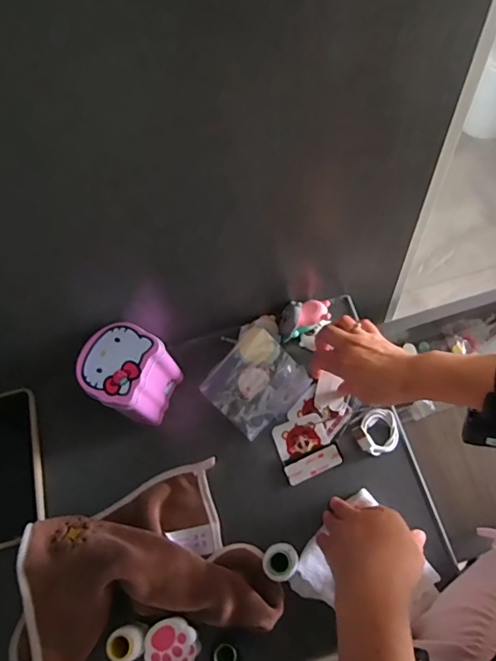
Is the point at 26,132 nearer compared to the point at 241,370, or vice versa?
the point at 241,370

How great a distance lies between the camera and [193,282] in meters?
0.646

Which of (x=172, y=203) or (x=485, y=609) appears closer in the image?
(x=485, y=609)

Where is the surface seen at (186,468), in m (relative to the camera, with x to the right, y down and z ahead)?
(-0.065, 0.147, 0.490)

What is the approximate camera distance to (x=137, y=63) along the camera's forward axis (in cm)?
55.3

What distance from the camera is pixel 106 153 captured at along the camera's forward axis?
1.987ft

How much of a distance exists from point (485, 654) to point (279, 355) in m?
0.322

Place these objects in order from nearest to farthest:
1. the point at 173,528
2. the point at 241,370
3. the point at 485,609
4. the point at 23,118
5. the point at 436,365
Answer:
the point at 485,609, the point at 436,365, the point at 173,528, the point at 241,370, the point at 23,118

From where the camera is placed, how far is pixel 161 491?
48.5 centimetres

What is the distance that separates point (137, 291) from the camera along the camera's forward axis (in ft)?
2.110

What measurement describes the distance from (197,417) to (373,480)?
0.204m

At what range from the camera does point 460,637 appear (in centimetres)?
32.6

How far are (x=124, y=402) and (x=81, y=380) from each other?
0.049 m

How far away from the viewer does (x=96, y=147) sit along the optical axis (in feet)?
1.979

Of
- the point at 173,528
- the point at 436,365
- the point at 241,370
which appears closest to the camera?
the point at 436,365

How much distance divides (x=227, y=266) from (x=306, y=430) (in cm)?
25.8

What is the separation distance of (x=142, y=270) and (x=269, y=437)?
295 millimetres

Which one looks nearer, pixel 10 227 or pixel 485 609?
pixel 485 609

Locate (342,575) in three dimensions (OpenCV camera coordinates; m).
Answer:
(0.068, 0.177, 0.318)

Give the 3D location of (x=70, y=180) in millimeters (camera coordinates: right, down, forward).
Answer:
(-218, -183, 610)

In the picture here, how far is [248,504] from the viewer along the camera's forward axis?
46.9cm

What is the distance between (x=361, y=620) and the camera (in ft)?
0.934

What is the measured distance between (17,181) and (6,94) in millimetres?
91
